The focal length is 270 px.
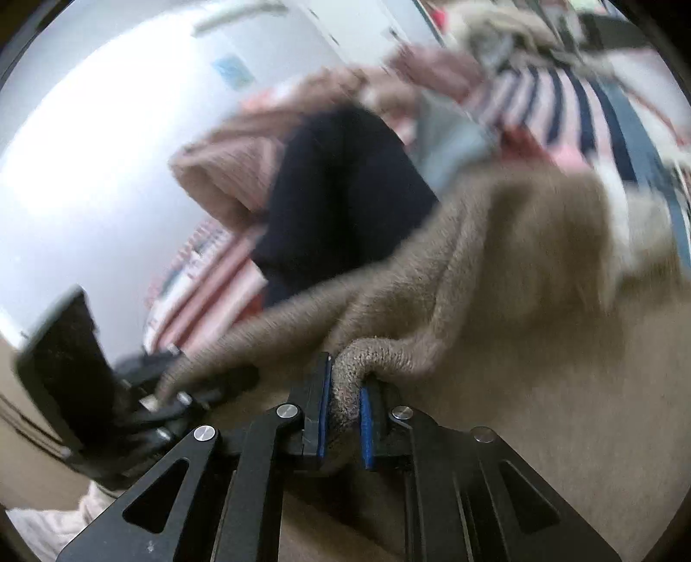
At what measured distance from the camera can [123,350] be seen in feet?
5.42

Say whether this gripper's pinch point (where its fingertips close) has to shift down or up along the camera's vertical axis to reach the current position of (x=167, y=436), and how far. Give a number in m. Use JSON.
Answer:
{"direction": "down", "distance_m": 0.043}

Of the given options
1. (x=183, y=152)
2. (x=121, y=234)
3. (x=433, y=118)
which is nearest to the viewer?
(x=433, y=118)

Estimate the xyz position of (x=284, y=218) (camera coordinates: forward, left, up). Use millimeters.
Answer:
(209, 46, 62)

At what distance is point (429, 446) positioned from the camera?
0.06m

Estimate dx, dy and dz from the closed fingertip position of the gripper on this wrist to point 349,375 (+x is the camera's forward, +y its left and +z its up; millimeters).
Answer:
(-28, -2, 5)

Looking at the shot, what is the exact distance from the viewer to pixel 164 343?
502 millimetres

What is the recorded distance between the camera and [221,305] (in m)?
0.44

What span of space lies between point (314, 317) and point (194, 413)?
0.09 metres

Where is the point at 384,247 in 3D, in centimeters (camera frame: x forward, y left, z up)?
(18.4, -3.1, 3.3)

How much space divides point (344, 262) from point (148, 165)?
2.25 metres

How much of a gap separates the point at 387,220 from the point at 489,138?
4.22 inches

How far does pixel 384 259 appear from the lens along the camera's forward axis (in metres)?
0.18

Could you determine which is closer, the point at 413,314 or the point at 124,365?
the point at 413,314

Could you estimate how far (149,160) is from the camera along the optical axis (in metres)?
1.51

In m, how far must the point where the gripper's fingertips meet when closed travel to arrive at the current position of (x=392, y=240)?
0.10

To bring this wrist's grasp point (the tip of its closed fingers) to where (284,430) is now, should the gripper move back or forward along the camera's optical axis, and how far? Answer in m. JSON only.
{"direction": "back", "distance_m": 0.058}

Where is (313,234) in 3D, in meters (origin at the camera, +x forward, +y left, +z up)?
(0.205, 0.021, 0.047)

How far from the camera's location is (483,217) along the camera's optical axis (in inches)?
4.36

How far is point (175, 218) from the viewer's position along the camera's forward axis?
5.858ft

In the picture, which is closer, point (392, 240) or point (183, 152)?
point (392, 240)

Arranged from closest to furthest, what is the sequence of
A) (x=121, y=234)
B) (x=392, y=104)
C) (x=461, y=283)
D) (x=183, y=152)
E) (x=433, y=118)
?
1. (x=461, y=283)
2. (x=433, y=118)
3. (x=183, y=152)
4. (x=392, y=104)
5. (x=121, y=234)

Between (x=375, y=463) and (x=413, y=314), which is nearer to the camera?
(x=375, y=463)

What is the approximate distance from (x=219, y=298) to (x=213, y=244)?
345 millimetres

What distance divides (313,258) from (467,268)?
124 millimetres

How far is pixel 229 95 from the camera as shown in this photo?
1752 millimetres

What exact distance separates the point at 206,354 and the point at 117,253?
2195 millimetres
